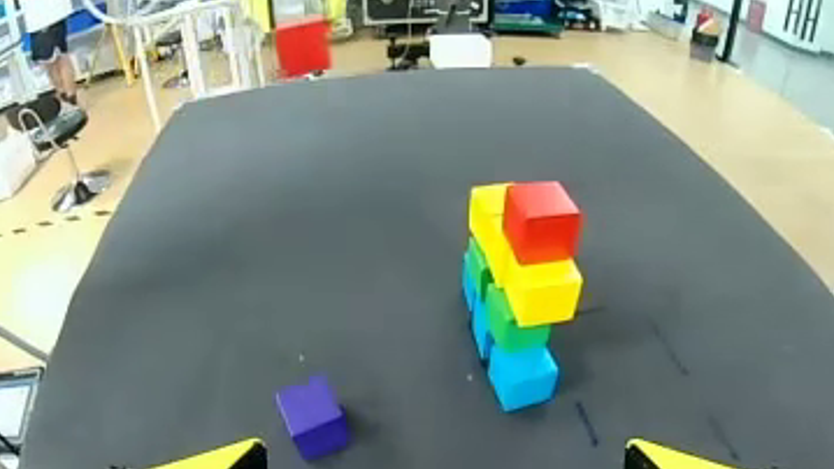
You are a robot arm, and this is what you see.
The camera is 248 mm above the table.
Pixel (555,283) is 87 mm above the table.
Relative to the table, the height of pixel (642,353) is 0 mm.
